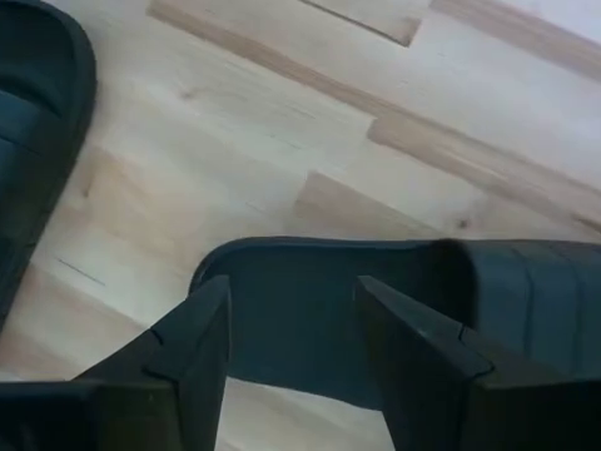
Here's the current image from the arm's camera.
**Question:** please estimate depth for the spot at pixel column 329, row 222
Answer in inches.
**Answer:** It's about 9.9 in away.

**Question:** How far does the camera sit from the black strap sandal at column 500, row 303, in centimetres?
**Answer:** Close to 19.3 cm.

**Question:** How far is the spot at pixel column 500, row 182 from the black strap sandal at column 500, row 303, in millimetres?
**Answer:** That's roughly 86 mm.

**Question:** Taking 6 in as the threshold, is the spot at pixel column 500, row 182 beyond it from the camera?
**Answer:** yes

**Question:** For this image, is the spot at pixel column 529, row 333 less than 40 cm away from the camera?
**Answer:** yes

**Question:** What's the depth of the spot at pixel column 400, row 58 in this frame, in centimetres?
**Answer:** I'd say 24.6 cm.

